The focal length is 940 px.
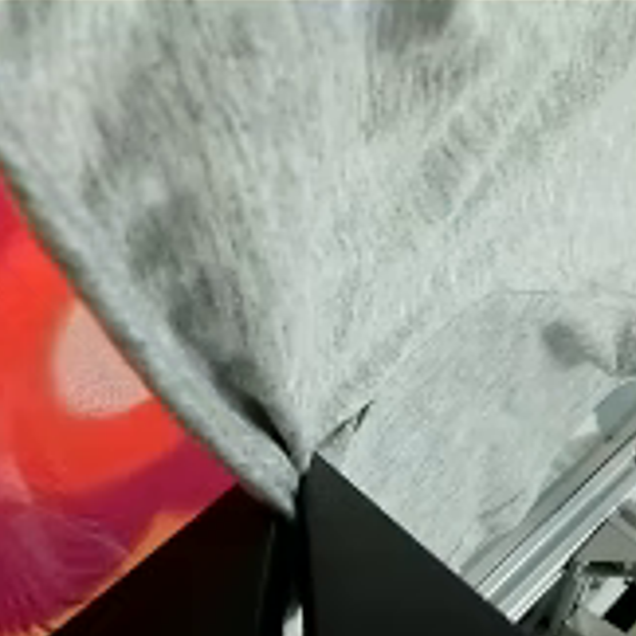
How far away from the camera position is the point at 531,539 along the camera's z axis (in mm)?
468

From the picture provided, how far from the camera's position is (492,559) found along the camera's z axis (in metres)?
0.463

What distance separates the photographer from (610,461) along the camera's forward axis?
50.4 cm

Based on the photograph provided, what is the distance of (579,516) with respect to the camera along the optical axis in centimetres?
48.2

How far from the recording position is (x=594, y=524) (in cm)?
48.2

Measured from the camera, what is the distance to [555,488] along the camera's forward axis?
1.580 feet

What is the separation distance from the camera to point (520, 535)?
0.466 metres

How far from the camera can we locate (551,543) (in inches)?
18.57

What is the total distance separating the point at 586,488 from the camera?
49.0 cm
